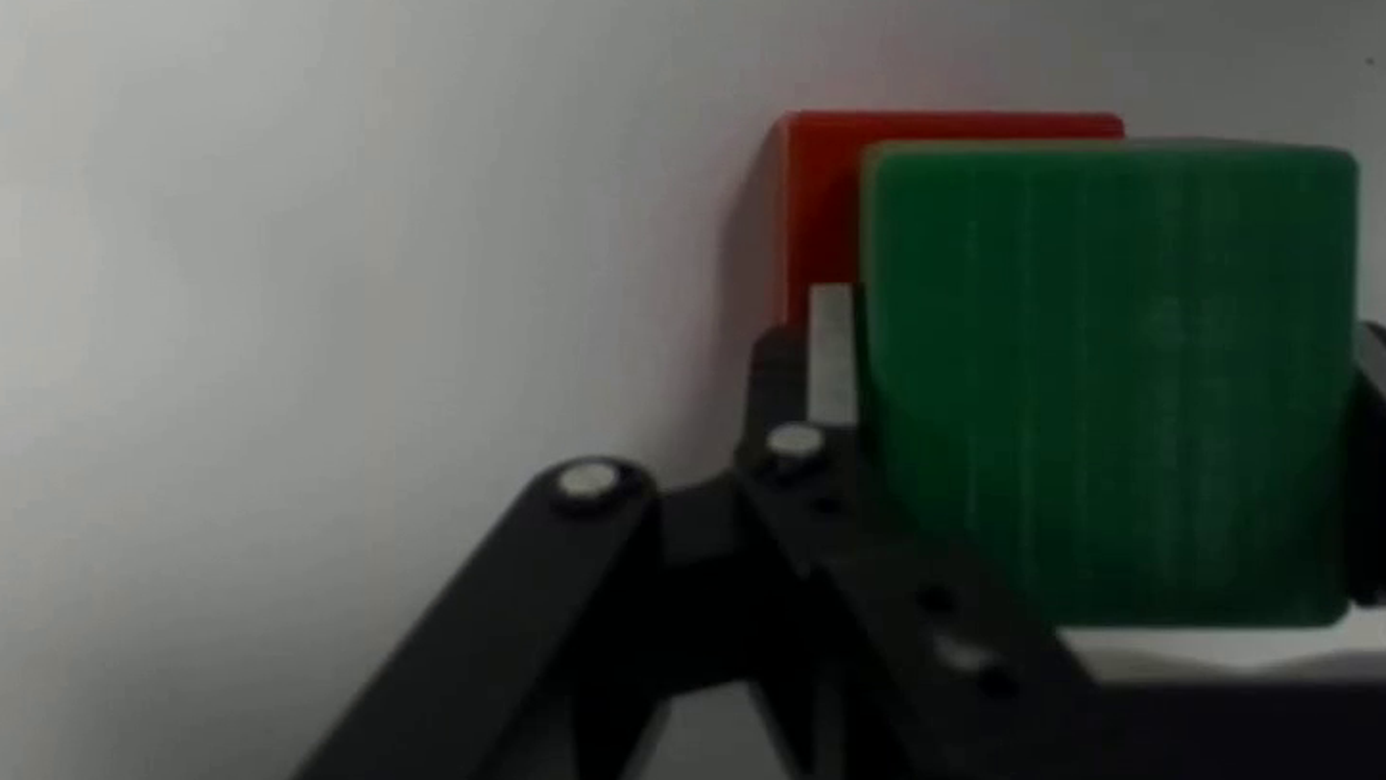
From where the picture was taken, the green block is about 138mm away.
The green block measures 50mm across.
